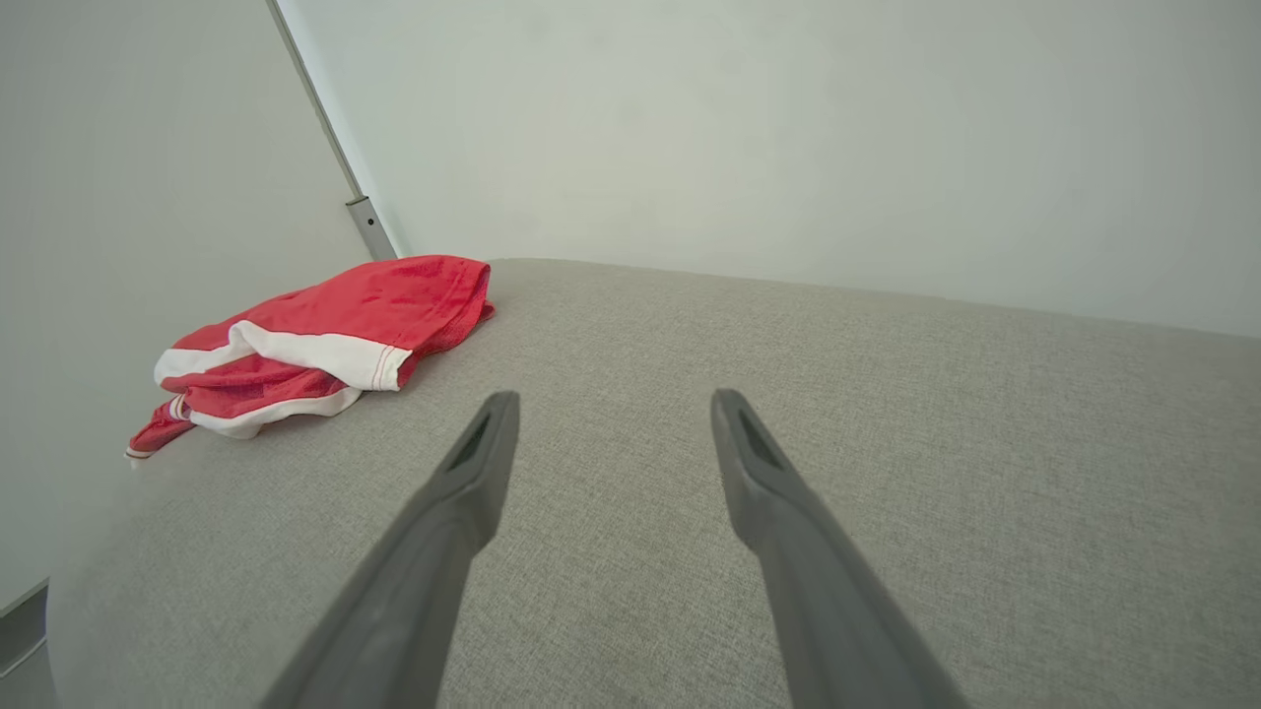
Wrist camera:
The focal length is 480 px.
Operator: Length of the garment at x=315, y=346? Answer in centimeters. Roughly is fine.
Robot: 30 cm
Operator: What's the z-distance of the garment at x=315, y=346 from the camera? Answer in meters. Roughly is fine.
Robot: 0.33 m
